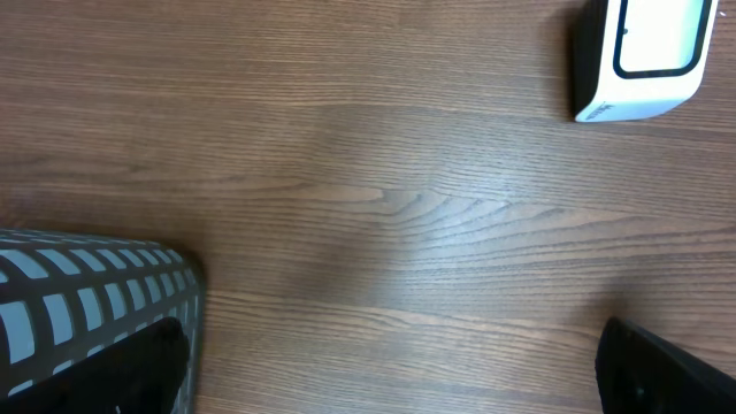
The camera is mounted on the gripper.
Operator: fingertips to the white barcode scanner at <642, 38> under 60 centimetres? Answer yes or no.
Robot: yes
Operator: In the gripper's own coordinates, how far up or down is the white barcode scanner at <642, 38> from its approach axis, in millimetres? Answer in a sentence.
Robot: The up/down offset of the white barcode scanner at <642, 38> from the tool axis, in the gripper's frame, is 64 millimetres up.
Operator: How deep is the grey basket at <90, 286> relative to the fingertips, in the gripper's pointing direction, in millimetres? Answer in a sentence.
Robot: The gripper's remaining advance to be level with the grey basket at <90, 286> is 94 millimetres.
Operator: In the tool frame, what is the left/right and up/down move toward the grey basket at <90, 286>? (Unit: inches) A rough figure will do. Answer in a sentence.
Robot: To center the grey basket at <90, 286> on the tool axis, the gripper moves 6 inches left and 2 inches down.
